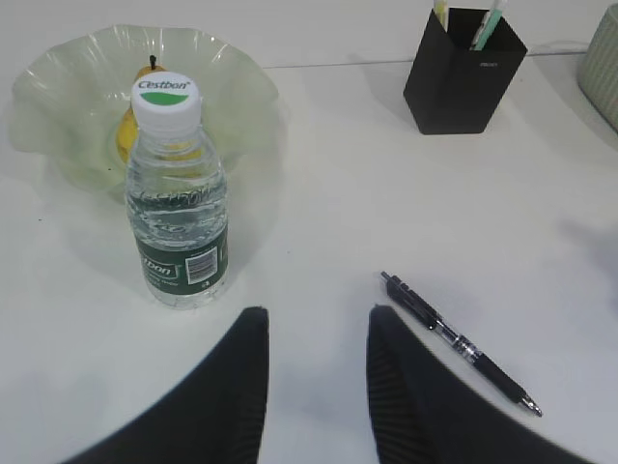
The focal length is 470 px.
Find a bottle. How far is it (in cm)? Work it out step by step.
Location: (177, 184)
Edge pixels: (125, 191), (226, 188)
Size in pixels = sqrt((226 - 125)^2 + (191 - 188)^2) = 101 px
Real size: about 5.4 cm
Depth = focal length * real size / size in pixels = 470 * 5.4 / 101 = 25.1 cm
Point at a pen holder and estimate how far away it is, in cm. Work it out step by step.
Location: (456, 87)
Edge pixels: (415, 58), (505, 89)
Size in pixels = sqrt((505 - 415)^2 + (89 - 58)^2) = 95 px
Real size: about 9.5 cm
Depth = focal length * real size / size in pixels = 470 * 9.5 / 95 = 47.0 cm
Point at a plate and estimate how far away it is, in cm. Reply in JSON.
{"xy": [71, 94], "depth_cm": 43.2}
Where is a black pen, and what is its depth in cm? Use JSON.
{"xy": [398, 290], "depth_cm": 37.3}
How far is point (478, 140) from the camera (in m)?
0.513
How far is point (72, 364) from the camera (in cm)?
31.6
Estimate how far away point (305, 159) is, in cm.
46.3
